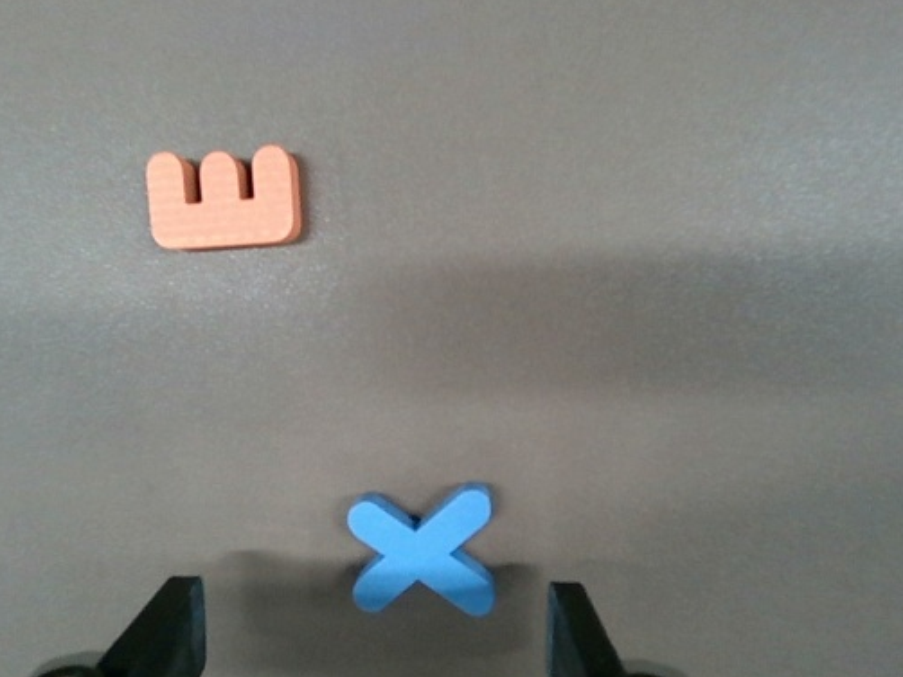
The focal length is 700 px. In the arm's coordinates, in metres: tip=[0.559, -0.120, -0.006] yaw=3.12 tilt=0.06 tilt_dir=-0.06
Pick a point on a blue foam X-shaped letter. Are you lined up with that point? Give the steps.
Blue foam X-shaped letter: at (423, 551)
Where the gripper would land: (376, 620)
Gap right in the image ≈ 0.012 m
Gap up in the image ≈ 0.020 m
Image right, in the arm's axes = (cos(yaw), sin(yaw)) = (cos(3.12), sin(3.12)) = (-1.000, 0.022)
Image up, in the arm's axes = (-sin(yaw), cos(yaw)) = (-0.022, -1.000)
Move = gap right * image right + gap up * image up = 0.012 * (-1.000, 0.022) + 0.020 * (-0.022, -1.000) = (-0.012, -0.020) m
New position = tip + move = (0.559, -0.120) + (-0.012, -0.020) = (0.547, -0.140) m
Length of the move = sqrt((-0.012)^2 + (-0.020)^2) = 0.023 m
Lined up (within 0.02 m)? 0.023 >= 0.02, so no
